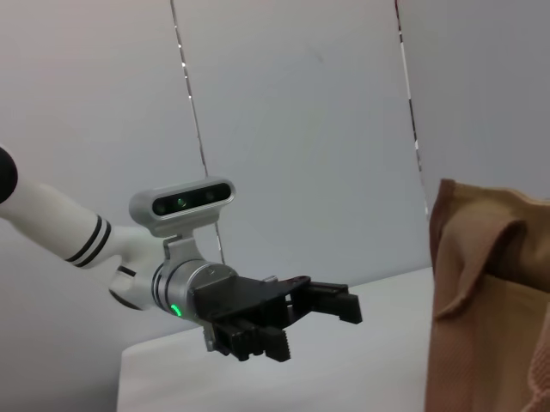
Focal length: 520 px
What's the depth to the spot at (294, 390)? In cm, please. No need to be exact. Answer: About 60 cm.
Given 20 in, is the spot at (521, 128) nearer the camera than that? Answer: No.
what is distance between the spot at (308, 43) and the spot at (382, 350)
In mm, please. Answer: About 543 mm.
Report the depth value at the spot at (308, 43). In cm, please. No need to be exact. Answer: About 92 cm.
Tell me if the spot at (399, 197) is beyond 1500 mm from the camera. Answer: No.
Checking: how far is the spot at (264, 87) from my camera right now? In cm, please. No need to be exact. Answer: About 91 cm.
